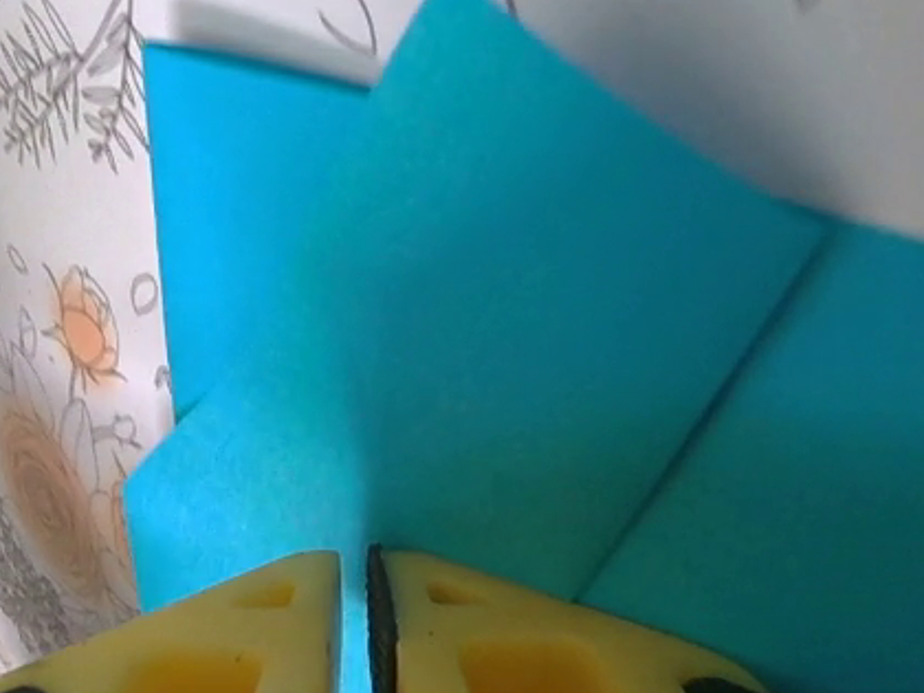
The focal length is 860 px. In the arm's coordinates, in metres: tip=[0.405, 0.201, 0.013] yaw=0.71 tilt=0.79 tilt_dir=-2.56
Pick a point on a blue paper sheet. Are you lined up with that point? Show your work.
Blue paper sheet: at (526, 291)
Where the gripper would land if lowered straight down: (382, 573)
Error right in the image ≈ 0.018 m
Error up in the image ≈ 0.040 m
Image right, in the arm's axes = (cos(yaw), sin(yaw)) = (cos(0.71), sin(0.71)) = (0.758, 0.652)
Image up, in the arm's axes = (-sin(yaw), cos(yaw)) = (-0.652, 0.758)
Move = error right × image right + error up × image up = 0.018 × (0.758, 0.652) + 0.040 × (-0.652, 0.758) = (-0.012, 0.042) m
Goal = tip + move = (0.405, 0.201) + (-0.012, 0.042) = (0.393, 0.243) m
Length of the move = √((-0.012)² + 0.042²) = 0.044 m
Lined up (within 0.02 m)? 0.044 ≥ 0.02, so no
